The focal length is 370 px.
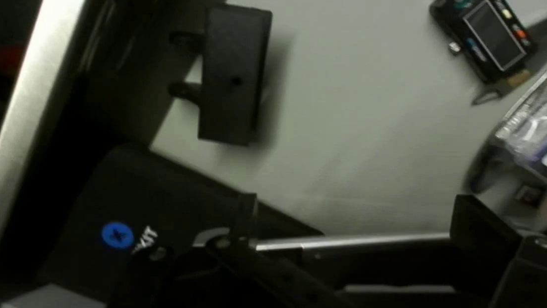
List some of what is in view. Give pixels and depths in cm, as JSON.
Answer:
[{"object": "digital caliper", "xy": [495, 40], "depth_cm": 20.6}]

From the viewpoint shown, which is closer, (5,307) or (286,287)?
(286,287)

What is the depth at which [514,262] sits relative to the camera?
0.311 feet

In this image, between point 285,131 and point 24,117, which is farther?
point 285,131

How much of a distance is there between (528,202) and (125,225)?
0.920 ft

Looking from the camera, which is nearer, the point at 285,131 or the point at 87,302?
the point at 285,131

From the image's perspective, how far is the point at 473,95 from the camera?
0.763 ft

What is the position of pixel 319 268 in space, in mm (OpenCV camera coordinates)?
(33, 80, 255)

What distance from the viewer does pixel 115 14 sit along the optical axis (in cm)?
20.9

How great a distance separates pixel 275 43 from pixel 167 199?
128mm

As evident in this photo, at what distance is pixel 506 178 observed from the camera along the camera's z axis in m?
0.24

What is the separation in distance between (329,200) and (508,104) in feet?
0.44

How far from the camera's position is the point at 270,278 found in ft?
0.30

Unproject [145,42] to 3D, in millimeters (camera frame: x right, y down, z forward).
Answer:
(-82, -71, 236)

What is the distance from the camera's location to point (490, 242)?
0.418ft

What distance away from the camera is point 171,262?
0.344ft

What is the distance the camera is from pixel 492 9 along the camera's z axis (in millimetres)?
201

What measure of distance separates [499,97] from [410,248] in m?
0.12
